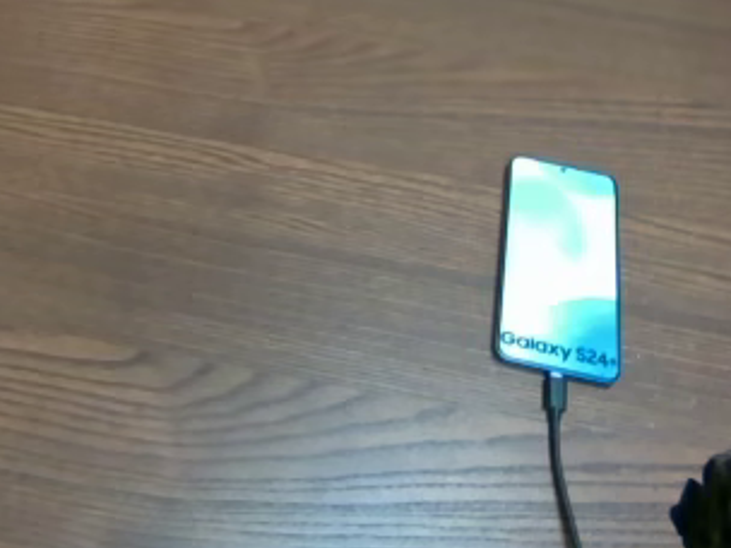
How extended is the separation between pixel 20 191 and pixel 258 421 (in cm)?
21.6

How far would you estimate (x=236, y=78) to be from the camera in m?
0.559

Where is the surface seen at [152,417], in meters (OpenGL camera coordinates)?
(-0.118, -0.079, -0.429)

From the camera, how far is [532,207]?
21.19 inches

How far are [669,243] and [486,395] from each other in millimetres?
181

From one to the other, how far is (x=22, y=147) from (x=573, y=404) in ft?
1.264

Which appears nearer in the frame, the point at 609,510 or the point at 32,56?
the point at 609,510

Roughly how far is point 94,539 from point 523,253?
0.308 meters

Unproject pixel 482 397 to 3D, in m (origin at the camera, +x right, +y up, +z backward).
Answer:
(0.066, -0.071, -0.472)

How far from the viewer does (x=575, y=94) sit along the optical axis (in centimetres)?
61.0

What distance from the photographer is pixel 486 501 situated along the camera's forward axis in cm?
44.3

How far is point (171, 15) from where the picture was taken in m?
0.580

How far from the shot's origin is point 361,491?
432 mm

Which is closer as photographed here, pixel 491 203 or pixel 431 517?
pixel 431 517

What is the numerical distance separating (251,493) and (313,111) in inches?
10.69

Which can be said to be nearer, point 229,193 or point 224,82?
point 229,193

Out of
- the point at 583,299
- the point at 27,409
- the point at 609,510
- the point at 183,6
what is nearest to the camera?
the point at 27,409

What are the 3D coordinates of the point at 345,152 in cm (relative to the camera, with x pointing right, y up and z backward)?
(-1.5, 8.5, -54.4)

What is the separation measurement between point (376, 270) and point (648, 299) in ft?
0.580

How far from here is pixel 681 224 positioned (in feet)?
1.850

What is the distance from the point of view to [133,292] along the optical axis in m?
0.463

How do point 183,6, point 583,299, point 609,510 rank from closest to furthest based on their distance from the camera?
point 609,510
point 583,299
point 183,6

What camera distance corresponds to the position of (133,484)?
1.345ft
